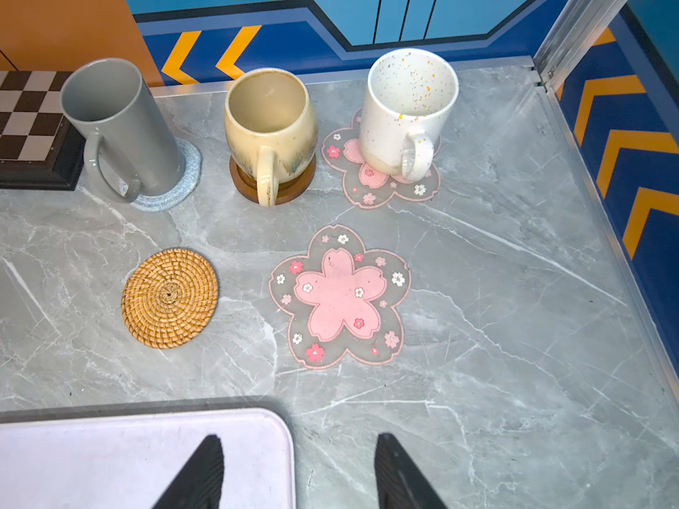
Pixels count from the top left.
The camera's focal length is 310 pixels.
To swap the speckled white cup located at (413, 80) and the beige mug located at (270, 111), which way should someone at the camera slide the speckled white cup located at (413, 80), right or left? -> left
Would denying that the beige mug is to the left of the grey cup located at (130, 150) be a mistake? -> no
